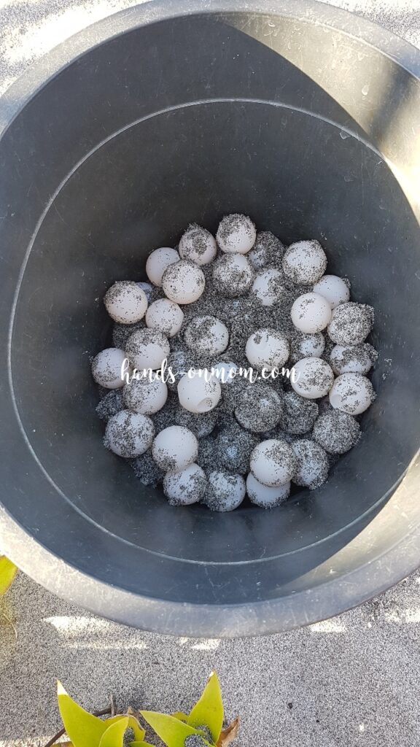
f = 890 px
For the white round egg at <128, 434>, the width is 4.0 centimetres.
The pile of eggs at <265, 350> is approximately 24.7 centimetres in width.
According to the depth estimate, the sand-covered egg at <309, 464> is 72.8 centimetres from the camera.
